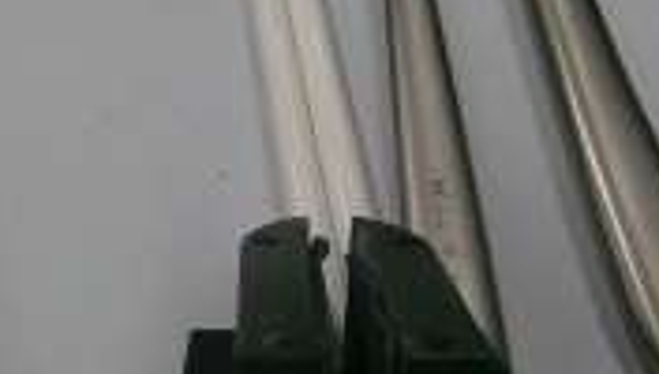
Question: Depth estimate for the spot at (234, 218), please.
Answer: About 12.7 cm from the camera.

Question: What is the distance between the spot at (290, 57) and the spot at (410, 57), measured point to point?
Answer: It's about 2.0 cm.

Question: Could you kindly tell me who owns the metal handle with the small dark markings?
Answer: I'm sorry, but I can't tell from the photo who owns it.

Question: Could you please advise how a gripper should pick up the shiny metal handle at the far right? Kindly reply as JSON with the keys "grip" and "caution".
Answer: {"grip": "close the jaws across its narrow width", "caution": "the smooth, rounded metal may slip or roll, so grip firmly and lift slowly"}

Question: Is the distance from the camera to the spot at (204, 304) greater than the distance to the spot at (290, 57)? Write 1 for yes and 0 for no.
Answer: 0

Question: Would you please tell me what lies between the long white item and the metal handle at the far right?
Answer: Another metal handle, with dark markings

